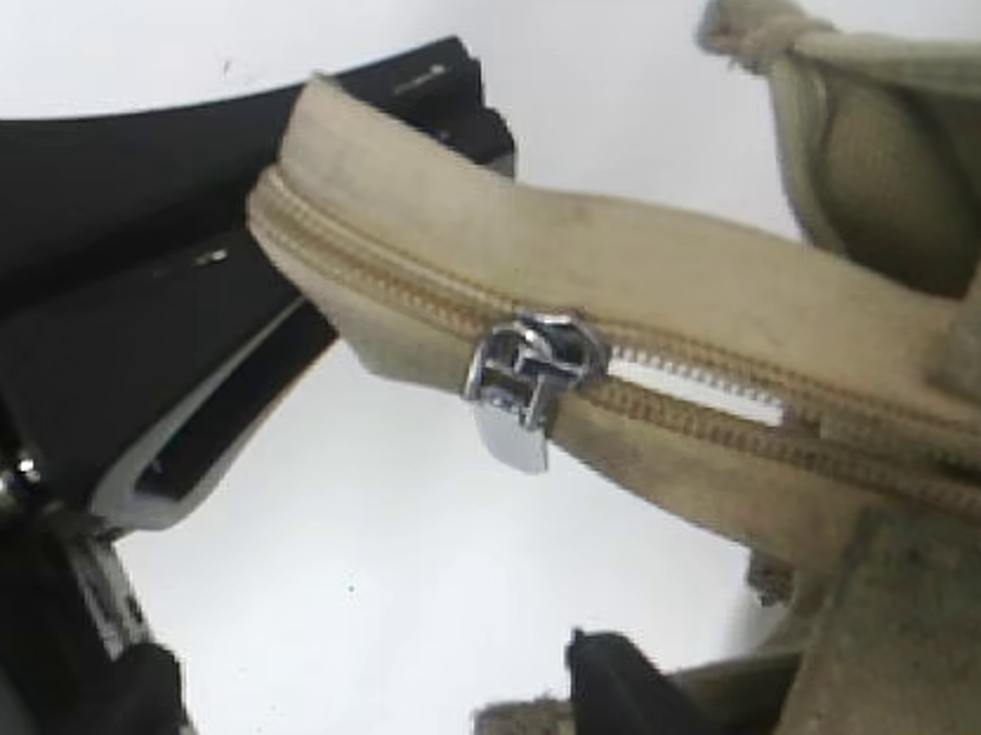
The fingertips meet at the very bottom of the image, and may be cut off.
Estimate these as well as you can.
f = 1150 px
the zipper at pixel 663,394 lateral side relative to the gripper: Right
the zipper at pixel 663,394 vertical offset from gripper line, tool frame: Up 3.0 cm
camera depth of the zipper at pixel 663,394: 12.6 cm
